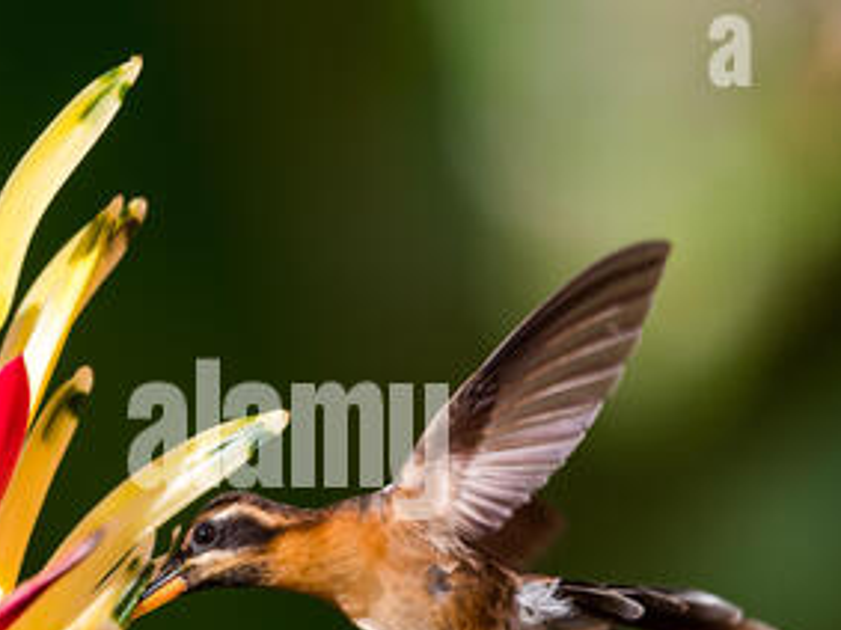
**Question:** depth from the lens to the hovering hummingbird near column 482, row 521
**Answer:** Around 13 inches.

